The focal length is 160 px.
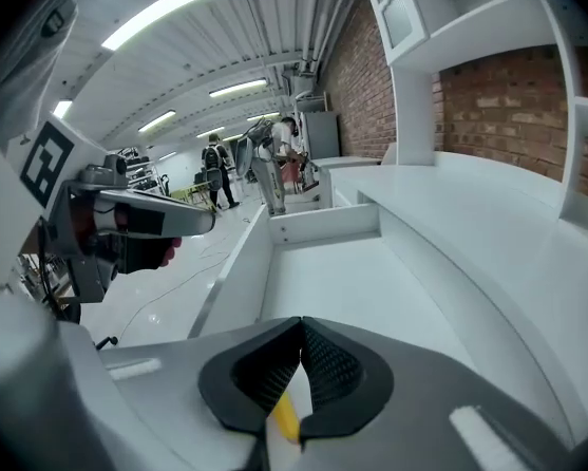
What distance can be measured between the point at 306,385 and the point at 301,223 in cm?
32.9

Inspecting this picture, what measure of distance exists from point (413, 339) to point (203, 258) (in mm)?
1982

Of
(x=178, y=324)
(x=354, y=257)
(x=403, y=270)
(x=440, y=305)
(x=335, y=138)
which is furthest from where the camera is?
(x=335, y=138)

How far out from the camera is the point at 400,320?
18.3 centimetres

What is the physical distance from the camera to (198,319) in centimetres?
12.6

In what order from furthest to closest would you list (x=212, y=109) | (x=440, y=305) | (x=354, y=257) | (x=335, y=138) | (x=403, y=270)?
(x=212, y=109)
(x=335, y=138)
(x=354, y=257)
(x=403, y=270)
(x=440, y=305)

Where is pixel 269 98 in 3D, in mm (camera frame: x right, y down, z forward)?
(-802, -4218, 4127)

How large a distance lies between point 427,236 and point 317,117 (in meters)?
2.888

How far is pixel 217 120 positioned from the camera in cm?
460.3

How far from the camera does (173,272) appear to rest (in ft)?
5.034

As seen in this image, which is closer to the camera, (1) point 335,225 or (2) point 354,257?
(2) point 354,257

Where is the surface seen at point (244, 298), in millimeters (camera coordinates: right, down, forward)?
(-70, 87, 211)

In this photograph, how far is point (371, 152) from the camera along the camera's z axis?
151.5 cm

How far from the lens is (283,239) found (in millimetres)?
423

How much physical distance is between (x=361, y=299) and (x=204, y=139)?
254.37 inches

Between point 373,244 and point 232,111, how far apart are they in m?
6.285

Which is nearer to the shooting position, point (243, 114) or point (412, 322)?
point (412, 322)

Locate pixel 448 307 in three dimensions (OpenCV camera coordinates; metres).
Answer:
(0.217, 0.100, 0.155)

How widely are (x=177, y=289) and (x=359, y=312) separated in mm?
1628

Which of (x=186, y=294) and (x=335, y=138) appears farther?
(x=335, y=138)

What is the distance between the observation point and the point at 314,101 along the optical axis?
263.2 centimetres

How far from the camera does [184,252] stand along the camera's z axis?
192.1 cm

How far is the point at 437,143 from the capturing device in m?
0.630
